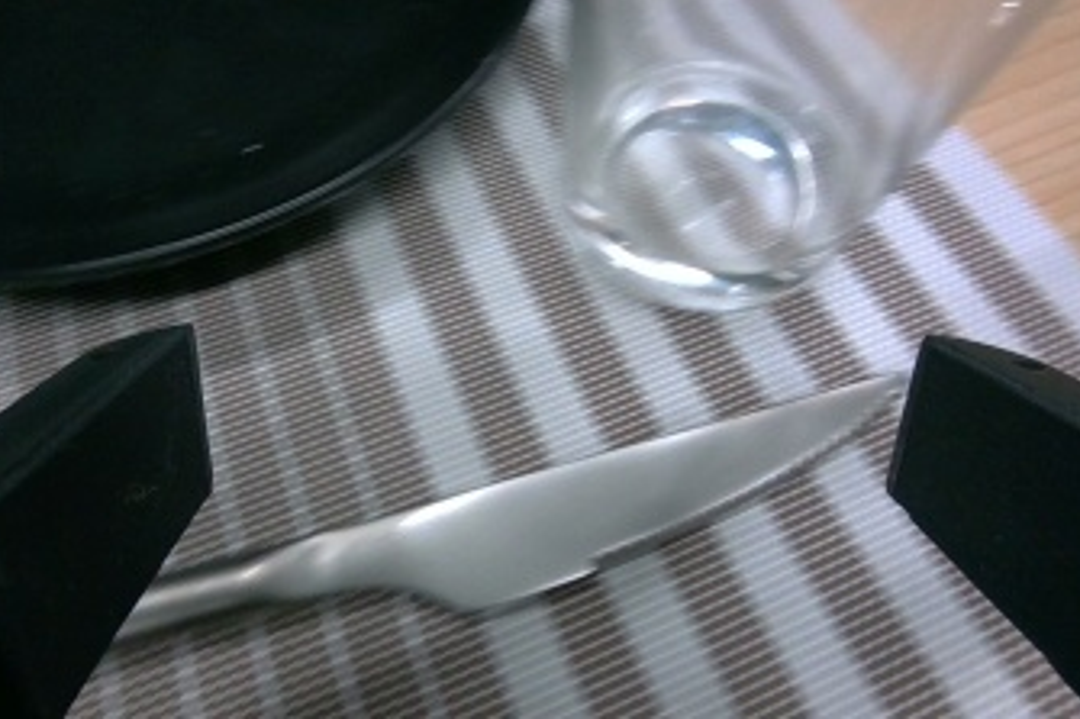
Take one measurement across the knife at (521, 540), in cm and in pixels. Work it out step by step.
True span ≈ 2.0 cm
Edges: (505, 482), (536, 594)
Span in pixels = √((536 - 505)² + (594 - 482)²) = 116 px
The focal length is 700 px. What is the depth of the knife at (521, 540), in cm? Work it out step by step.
Depth = focal length × true span / span in pixels = 700 × 2.0 / 116 = 12.1 cm
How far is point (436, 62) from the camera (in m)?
0.160
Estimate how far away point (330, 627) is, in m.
0.124
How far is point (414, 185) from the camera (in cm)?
16.9
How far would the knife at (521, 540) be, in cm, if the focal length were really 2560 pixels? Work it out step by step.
Depth = focal length × true span / span in pixels = 2560 × 2.0 / 116 = 44.1 cm
